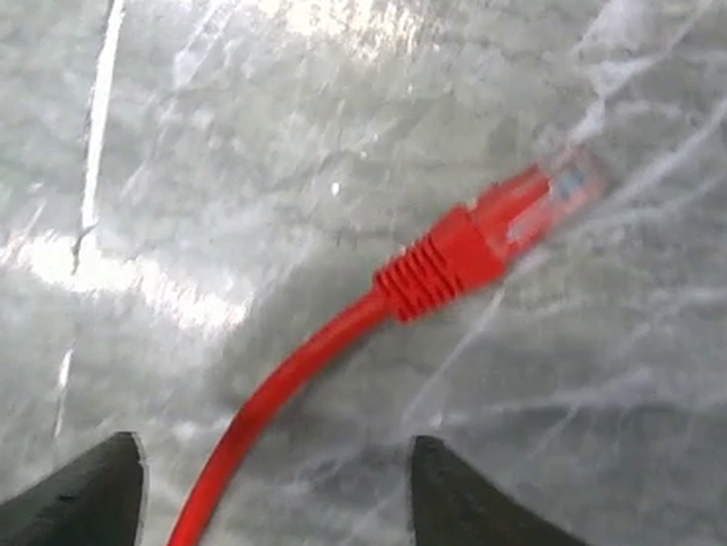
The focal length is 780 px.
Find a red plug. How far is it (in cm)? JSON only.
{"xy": [471, 245], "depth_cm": 13.8}
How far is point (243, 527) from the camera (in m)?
0.182
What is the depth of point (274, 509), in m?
0.178
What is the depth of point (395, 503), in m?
0.170
